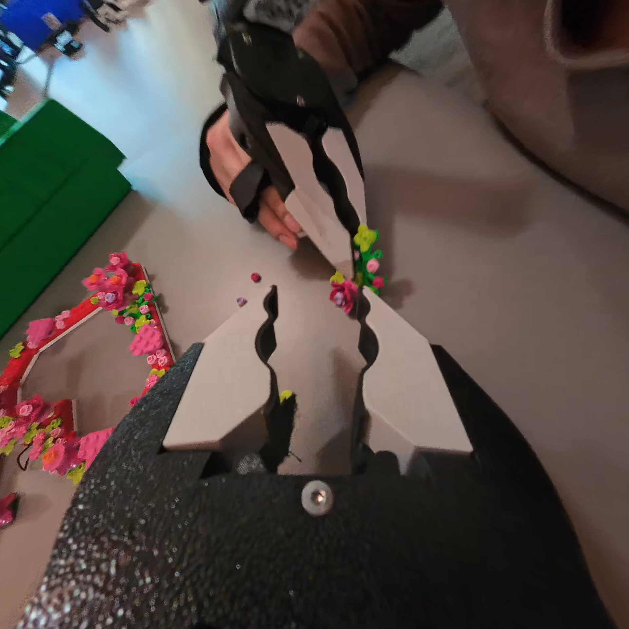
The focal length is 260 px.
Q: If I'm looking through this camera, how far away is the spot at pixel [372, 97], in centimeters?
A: Approximately 28.3 centimeters.
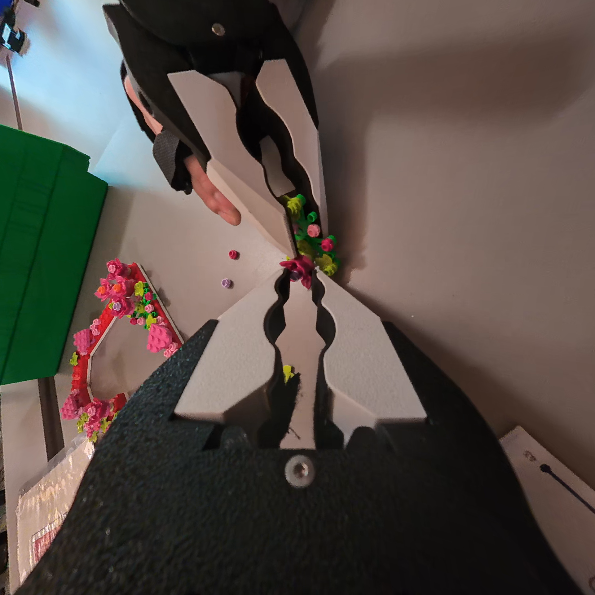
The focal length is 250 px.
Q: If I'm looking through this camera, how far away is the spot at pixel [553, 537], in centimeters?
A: Approximately 9.9 centimeters.
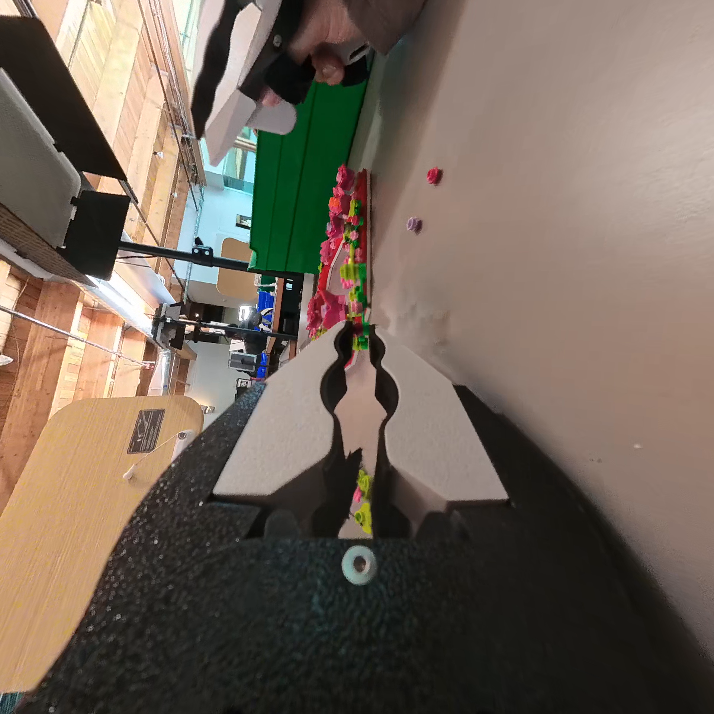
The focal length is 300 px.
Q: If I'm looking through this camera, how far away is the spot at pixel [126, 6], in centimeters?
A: Approximately 440.5 centimeters.
